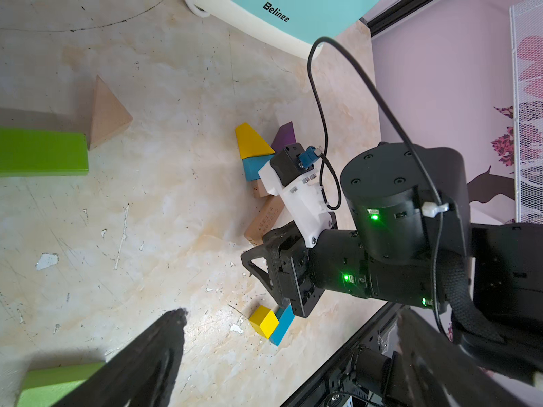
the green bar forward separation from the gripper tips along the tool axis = 4 inches
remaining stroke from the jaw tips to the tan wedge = 6 inches
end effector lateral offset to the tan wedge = Left by 6 inches
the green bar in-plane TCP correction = Left by 7 inches, up by 2 inches
